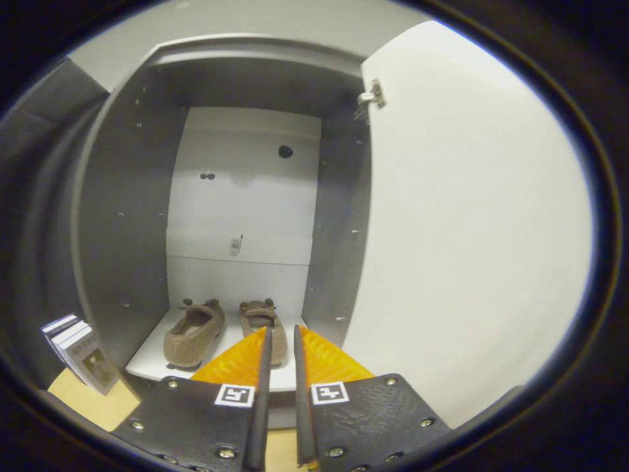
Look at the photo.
**Is point column 415, row 335 or the white bottom shelf at column 148, row 360 the nearer one?**
point column 415, row 335

**Is the shoe cabinet at column 122, row 216 or point column 227, row 255 the nearer one?**
shoe cabinet at column 122, row 216

**Is point column 252, row 236 or point column 402, row 254 the nearer one?**
point column 402, row 254

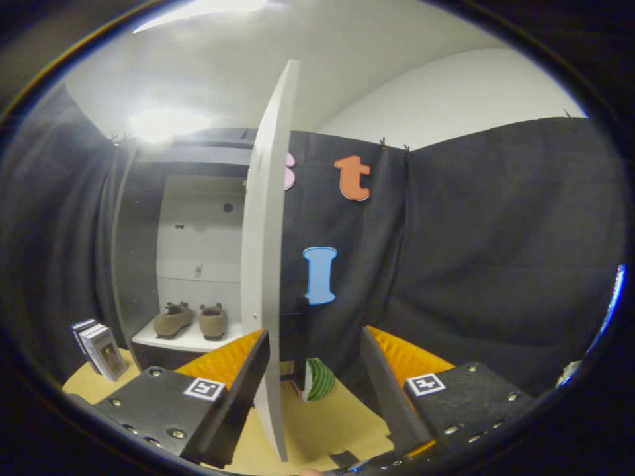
**Is the shoe cabinet at column 198, row 224 or point column 391, row 309 the nearer one?**
shoe cabinet at column 198, row 224

**Is point column 397, row 367 or point column 189, row 193 the nearer one?**
point column 397, row 367

**Is point column 162, row 282 or point column 422, row 300 the nearer one?**
point column 162, row 282

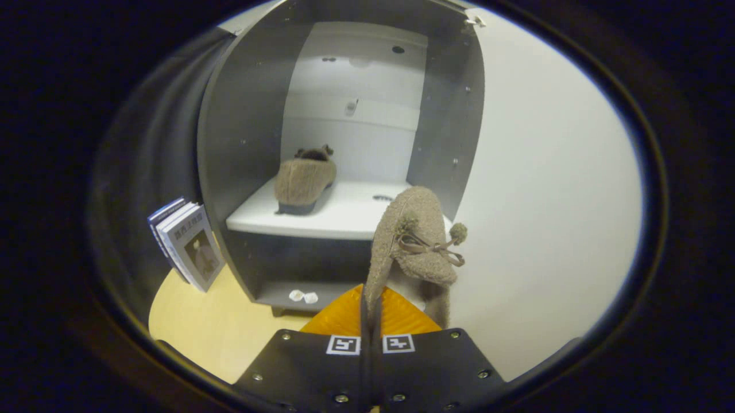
**Is point column 488, row 142 or the white shelf at column 344, row 215 the nearer one?**
point column 488, row 142

**Is point column 274, row 289 or point column 341, row 267 the nearer one?**
point column 274, row 289

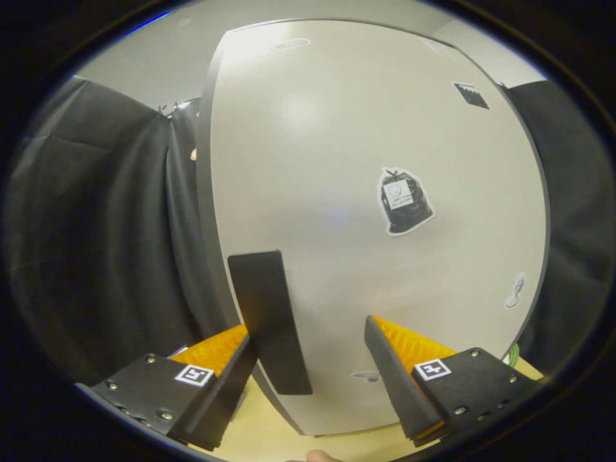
**Is point column 377, row 158 or point column 415, row 375 the nearer one?**
point column 415, row 375

